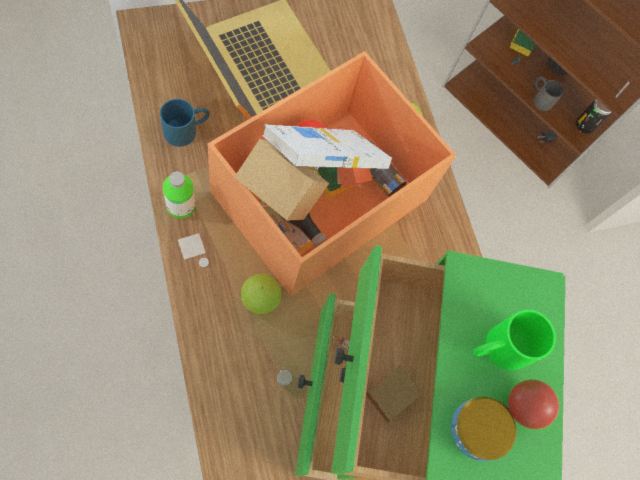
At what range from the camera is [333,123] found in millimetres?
1597

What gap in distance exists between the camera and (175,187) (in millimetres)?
1355

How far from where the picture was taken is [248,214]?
4.395 ft

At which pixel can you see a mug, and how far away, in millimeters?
[178,118], 1548 millimeters

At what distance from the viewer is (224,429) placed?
4.330 feet

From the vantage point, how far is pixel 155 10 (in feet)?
5.417

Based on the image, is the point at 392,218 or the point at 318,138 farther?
the point at 392,218

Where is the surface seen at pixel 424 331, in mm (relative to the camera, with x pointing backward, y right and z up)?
(-1137, 178, -156)

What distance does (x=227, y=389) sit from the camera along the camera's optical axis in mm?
1348

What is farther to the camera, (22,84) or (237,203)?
(22,84)

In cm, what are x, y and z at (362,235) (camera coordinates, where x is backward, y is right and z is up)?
(-140.0, 8.9, 0.9)

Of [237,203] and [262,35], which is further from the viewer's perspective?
[262,35]

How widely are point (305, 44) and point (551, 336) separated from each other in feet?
3.347

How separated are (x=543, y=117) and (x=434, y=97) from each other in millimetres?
448

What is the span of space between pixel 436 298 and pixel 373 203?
0.425 m

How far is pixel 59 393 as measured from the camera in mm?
2015

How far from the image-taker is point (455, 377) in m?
0.973

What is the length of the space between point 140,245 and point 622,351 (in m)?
1.681

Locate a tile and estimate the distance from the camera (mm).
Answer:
(191, 246), 1443 mm
